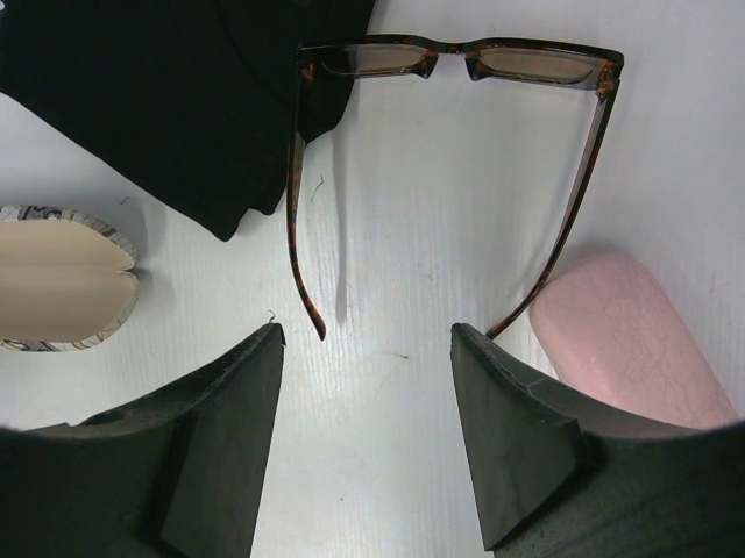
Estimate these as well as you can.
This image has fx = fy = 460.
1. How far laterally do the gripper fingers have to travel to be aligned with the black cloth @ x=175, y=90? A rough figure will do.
4 in to the left.
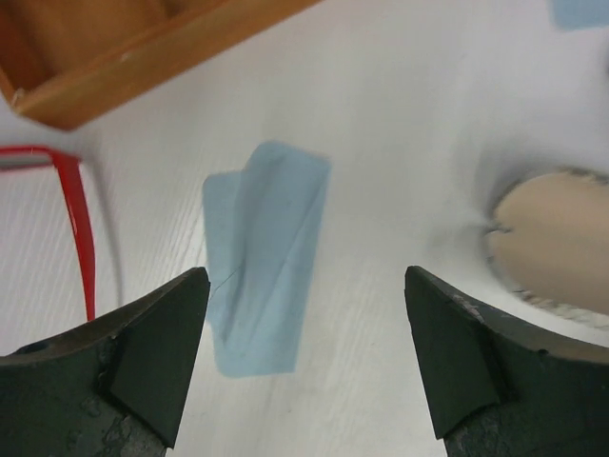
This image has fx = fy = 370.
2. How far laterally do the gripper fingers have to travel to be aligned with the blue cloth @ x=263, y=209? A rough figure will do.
1 in to the left.
